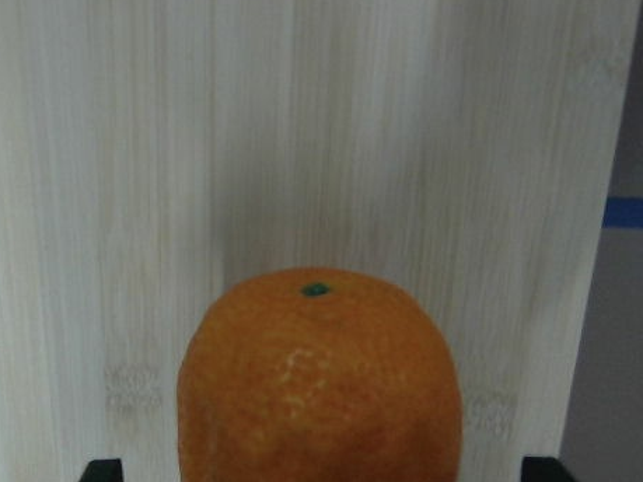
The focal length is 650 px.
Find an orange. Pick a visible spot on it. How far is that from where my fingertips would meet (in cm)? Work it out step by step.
Where the fingertips would meet: pixel (315, 474), depth ≈ 16.0 cm
Orange: pixel (320, 400), depth ≈ 12.9 cm
Forward = object depth - fingertip depth = 12.9 - 16.0 = -3.1 cm
Right of the fingertips ≈ -0.1 cm
Down from the fingertips ≈ -2.6 cm
Distance = √(forward² + right² + down²) = √((-3.1)² + (-0.1)² + (-2.6)²) = 4.0 cm
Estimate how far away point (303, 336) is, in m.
0.14
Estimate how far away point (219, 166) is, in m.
0.17
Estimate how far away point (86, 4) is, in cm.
15.6
